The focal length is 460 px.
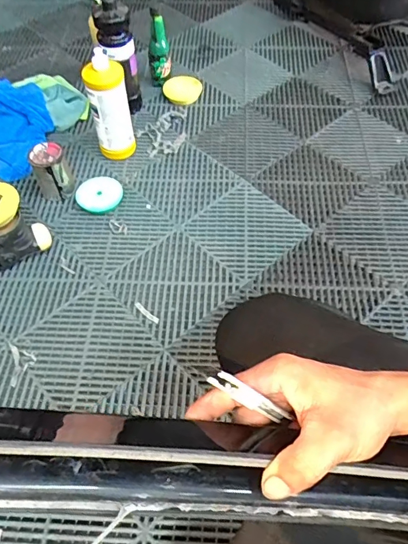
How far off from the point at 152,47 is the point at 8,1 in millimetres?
728

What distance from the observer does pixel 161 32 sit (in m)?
1.104

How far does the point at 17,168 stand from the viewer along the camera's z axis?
3.362 feet

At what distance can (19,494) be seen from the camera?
25.6 centimetres

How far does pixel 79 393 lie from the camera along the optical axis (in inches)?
29.31

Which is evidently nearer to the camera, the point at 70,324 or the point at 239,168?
the point at 70,324

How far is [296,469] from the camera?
10.41 inches

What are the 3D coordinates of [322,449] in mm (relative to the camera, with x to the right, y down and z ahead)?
(71, 106, 270)

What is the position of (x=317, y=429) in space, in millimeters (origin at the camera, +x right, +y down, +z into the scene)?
(70, 97, 279)

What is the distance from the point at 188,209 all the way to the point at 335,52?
2.194ft

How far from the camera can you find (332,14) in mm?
1171

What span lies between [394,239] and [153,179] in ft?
1.723

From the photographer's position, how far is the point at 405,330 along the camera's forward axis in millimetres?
803

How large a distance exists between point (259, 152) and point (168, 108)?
0.879 ft

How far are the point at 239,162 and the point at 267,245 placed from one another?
0.782 ft

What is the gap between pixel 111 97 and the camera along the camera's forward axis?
36.52 inches

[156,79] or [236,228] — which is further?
[156,79]

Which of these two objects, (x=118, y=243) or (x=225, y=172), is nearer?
(x=118, y=243)

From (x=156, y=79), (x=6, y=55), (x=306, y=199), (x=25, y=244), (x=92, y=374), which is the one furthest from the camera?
(x=6, y=55)

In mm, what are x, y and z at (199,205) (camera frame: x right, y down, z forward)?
(-10, -142, 981)

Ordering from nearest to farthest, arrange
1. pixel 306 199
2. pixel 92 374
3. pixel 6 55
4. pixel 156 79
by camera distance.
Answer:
pixel 92 374 < pixel 306 199 < pixel 156 79 < pixel 6 55

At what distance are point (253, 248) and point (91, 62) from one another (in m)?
0.485

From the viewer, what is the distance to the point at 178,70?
1.260 metres
